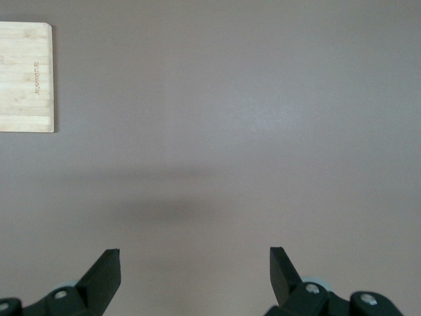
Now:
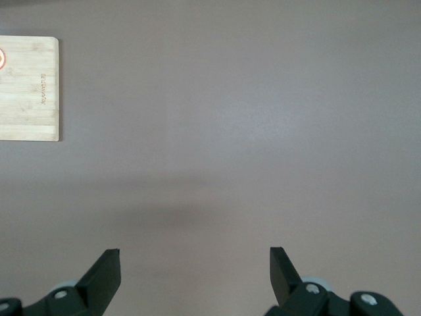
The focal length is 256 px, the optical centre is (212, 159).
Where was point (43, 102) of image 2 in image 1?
[36, 92]
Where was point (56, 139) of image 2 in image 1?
[52, 131]
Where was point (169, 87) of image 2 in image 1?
[167, 76]
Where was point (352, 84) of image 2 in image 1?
[359, 73]
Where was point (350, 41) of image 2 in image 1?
[357, 27]
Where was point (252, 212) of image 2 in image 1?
[254, 205]
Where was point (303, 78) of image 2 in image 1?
[307, 67]
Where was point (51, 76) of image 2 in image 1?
[45, 65]
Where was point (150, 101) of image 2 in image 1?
[148, 90]
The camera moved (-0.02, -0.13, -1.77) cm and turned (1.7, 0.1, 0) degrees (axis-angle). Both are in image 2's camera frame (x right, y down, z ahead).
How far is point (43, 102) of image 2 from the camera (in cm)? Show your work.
Same point in image 1: (36, 92)
Lens distortion: small
With the camera's turn undone = (36, 92) rotated by (-1.7, -0.1, 0) degrees = (37, 100)
Disparity in x = 37 - 43 = -6 px, too small to triangulate
Depth by eye ≈ 57.9 cm
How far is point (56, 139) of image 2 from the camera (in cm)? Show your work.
Same point in image 1: (52, 131)
Lens distortion: small
With the camera's turn undone = (52, 131) rotated by (-1.7, -0.1, 0) degrees = (52, 139)
Disparity in x = 52 - 56 = -4 px, too small to triangulate
Depth by eye ≈ 58.7 cm
